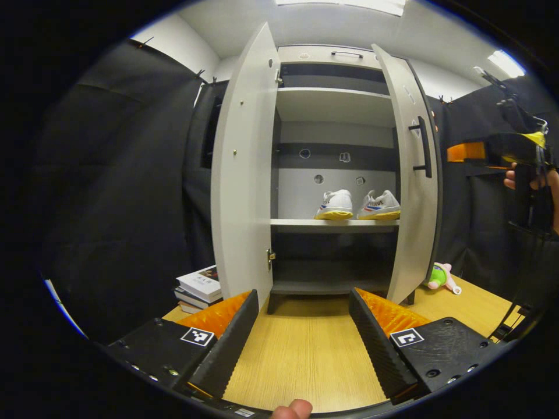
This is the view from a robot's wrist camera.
How far into the scene is the point at (x=216, y=273), counting from the camera? Use a full sentence.
The point at (x=216, y=273) is at a depth of 60.5 centimeters.
How far into the scene is the shoe cabinet at (x=335, y=105), counting from the camera? Use a full sentence.
The shoe cabinet at (x=335, y=105) is at a depth of 52.0 centimeters.
How far into the scene is the point at (x=258, y=101), counting from the camera? Use a full sentence.
The point at (x=258, y=101) is at a depth of 32.0 centimeters.
